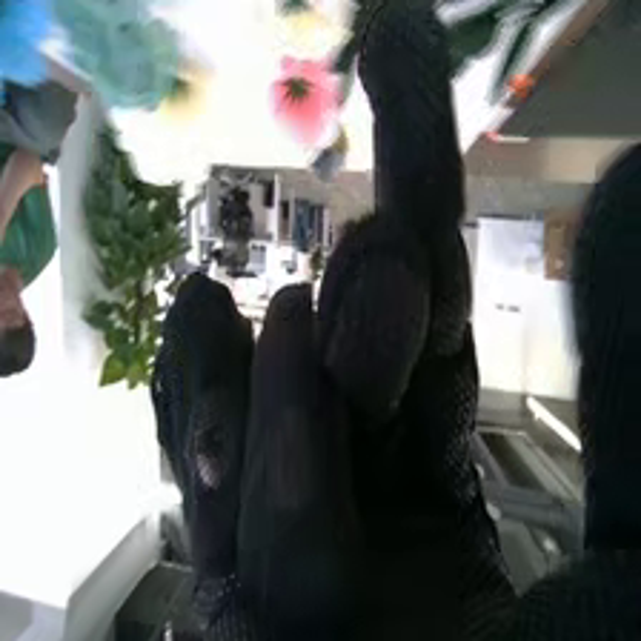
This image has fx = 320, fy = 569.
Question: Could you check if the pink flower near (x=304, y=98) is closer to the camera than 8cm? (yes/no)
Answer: No

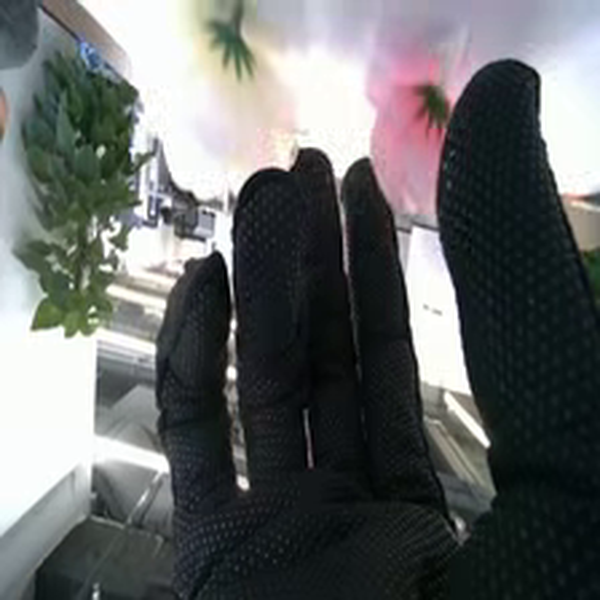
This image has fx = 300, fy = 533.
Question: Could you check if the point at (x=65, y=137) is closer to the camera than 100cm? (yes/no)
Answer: No

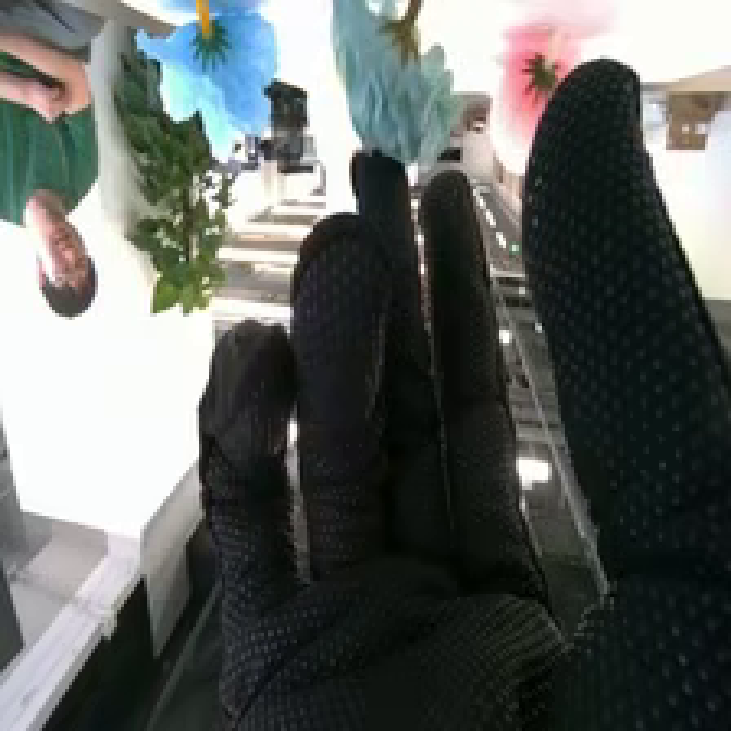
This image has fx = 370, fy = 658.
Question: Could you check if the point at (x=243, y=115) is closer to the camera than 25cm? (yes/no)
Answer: Yes

